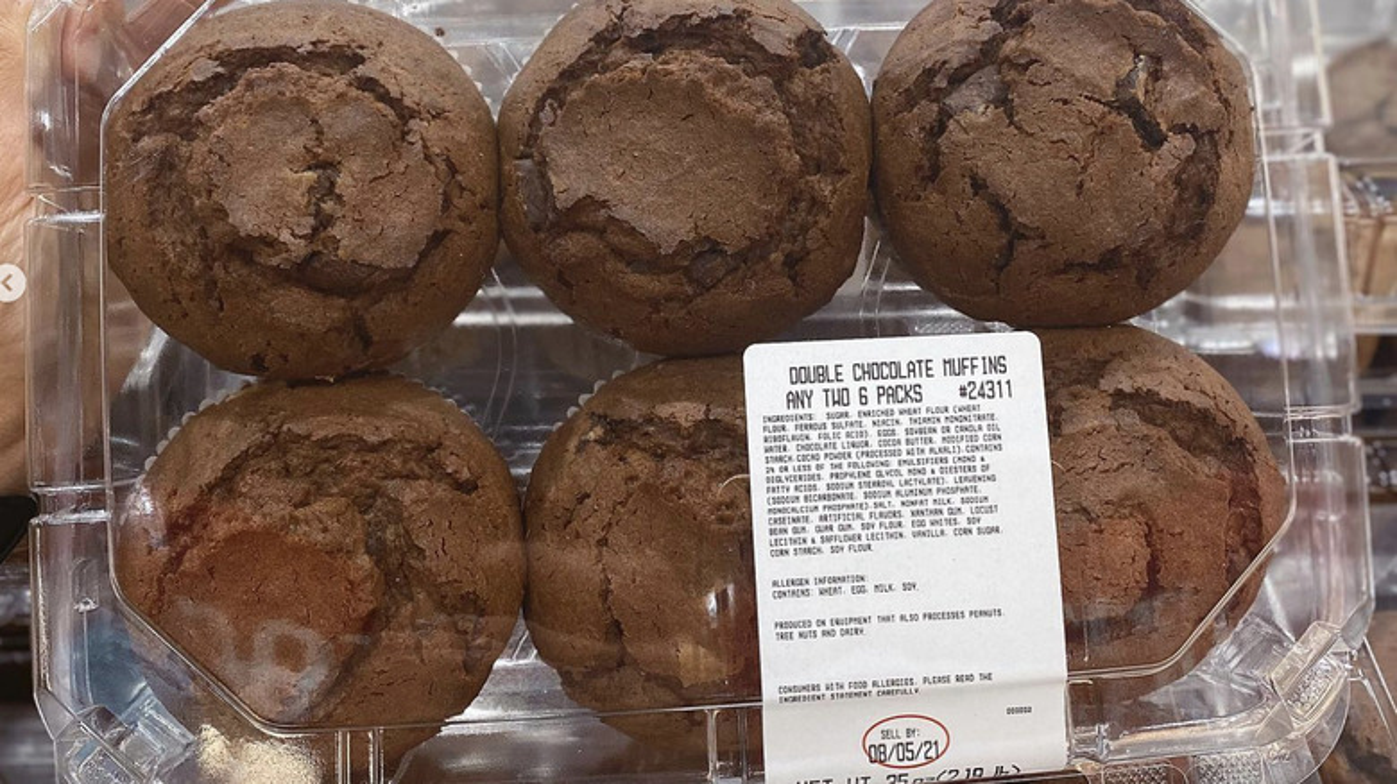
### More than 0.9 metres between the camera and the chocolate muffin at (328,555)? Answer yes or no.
no

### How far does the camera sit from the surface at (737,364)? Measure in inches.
That's 17.6 inches.

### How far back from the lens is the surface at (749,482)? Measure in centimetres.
Roughly 43.5 centimetres.

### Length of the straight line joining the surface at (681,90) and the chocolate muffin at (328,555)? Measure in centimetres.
They're about 14.7 centimetres apart.

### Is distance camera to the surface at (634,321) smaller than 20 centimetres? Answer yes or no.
no

